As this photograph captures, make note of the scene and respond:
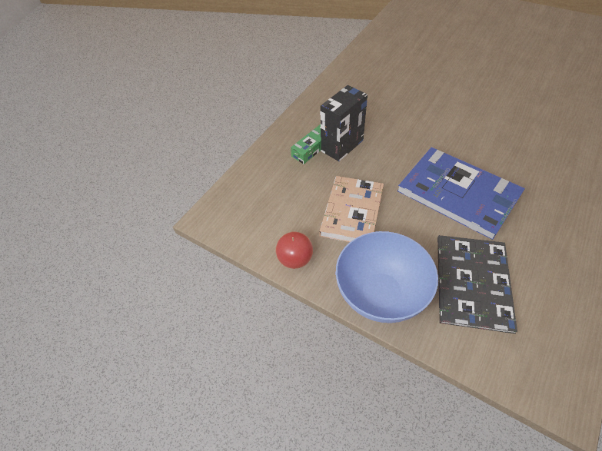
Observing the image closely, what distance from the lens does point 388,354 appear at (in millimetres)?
1696

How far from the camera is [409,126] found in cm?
112.2

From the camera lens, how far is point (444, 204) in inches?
36.50

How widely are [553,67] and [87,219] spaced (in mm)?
2233

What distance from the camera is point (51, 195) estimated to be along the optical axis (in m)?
2.341

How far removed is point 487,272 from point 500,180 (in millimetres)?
259

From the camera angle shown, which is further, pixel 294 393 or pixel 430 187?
pixel 294 393

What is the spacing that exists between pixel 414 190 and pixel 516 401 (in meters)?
0.479

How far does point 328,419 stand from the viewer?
61.44 inches

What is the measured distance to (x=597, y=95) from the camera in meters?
1.156

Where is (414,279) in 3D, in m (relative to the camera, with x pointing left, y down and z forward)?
(-0.230, 0.110, 0.821)

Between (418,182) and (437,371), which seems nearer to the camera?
(437,371)

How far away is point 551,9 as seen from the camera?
4.750 feet

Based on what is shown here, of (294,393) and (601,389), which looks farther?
(294,393)

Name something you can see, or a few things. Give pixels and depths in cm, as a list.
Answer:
- bowl (386, 276): 84.4 cm
- box (343, 122): 96.1 cm
- book (461, 191): 94.7 cm

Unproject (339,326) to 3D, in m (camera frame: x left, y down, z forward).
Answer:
(-0.171, 0.445, 1.782)

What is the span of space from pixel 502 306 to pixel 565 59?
0.940m

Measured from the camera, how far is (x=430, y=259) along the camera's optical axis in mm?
781
